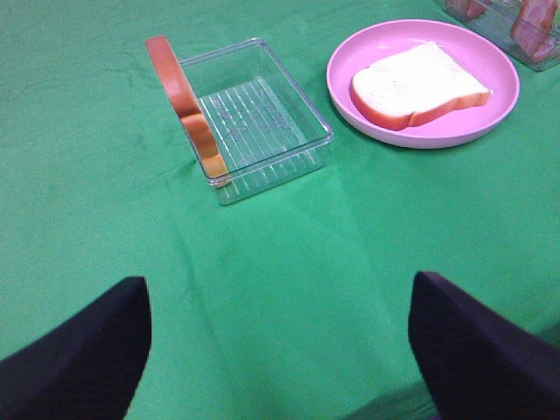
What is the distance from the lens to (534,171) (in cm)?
43.8

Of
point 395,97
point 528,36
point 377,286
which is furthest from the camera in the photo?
point 528,36

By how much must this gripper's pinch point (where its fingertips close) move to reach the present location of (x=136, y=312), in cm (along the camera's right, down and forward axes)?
(-3.5, -0.1, -1.2)

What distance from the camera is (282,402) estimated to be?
0.324 m

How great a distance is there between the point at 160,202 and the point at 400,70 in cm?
31.3

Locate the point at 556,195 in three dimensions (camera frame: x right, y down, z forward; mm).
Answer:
(268, 4, 420)

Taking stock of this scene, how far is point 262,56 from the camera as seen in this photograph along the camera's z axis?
20.86 inches

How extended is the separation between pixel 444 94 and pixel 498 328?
439 millimetres

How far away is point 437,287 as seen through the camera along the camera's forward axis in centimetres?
10.6

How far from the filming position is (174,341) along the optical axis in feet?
1.173

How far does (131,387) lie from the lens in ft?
0.350

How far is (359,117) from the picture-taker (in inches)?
18.11

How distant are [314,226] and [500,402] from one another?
0.338 meters

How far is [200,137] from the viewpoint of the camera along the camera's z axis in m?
0.394

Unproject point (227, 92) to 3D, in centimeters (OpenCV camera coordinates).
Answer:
(-6.5, -12.5, 54.6)

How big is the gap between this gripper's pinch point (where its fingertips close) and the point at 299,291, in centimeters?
26.2

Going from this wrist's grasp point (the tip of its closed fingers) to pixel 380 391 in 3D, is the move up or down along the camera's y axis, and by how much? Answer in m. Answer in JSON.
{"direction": "down", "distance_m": 0.118}

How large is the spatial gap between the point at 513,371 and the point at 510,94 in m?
0.473

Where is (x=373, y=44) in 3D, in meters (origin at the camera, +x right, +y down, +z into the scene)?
(0.122, -0.189, 0.559)

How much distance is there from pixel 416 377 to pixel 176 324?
19.7cm

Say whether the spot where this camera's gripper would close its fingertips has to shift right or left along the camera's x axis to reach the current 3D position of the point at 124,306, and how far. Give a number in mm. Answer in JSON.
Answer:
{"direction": "left", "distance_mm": 36}

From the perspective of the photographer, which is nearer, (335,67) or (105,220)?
(105,220)

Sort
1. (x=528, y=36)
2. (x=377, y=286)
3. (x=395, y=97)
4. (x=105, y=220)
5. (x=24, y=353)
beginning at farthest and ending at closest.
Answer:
(x=528, y=36), (x=395, y=97), (x=105, y=220), (x=377, y=286), (x=24, y=353)

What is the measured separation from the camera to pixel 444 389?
0.331ft

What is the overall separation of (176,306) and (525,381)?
1.111ft

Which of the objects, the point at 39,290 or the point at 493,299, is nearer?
the point at 493,299

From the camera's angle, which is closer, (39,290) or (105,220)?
(39,290)
